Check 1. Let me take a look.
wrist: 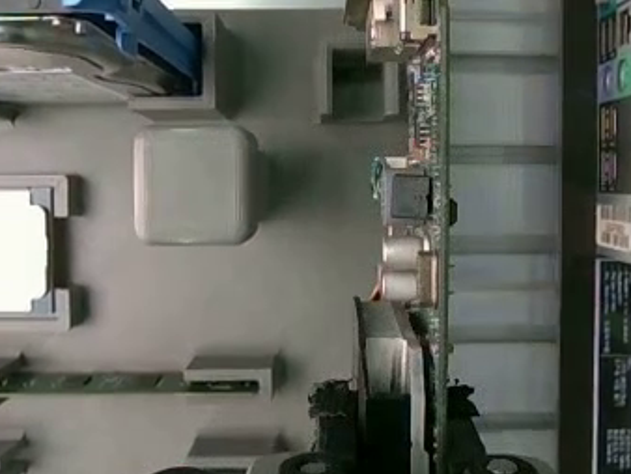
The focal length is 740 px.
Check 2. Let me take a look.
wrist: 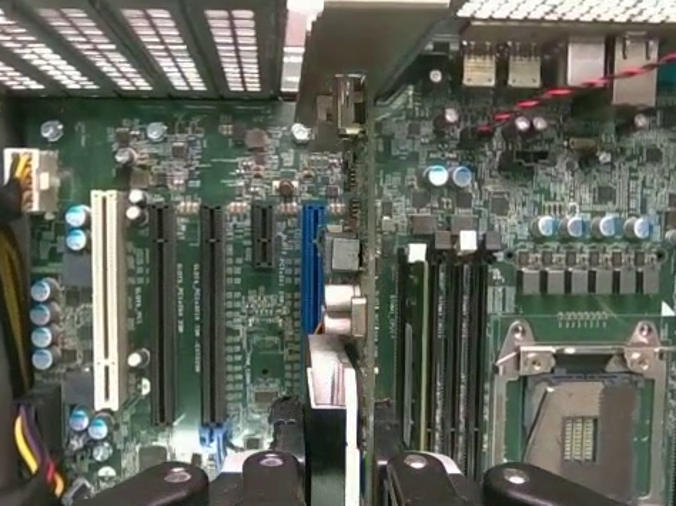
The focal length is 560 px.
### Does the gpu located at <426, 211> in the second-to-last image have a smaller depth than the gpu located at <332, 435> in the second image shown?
nope

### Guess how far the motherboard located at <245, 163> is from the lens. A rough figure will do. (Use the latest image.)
227 millimeters

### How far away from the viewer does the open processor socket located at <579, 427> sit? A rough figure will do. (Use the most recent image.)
247 millimeters

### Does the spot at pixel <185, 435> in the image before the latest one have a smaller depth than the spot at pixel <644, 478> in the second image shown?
nope

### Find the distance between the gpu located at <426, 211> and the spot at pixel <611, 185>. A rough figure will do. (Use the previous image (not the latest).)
169 millimeters

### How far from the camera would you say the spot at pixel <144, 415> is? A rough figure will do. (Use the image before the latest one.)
326 millimeters

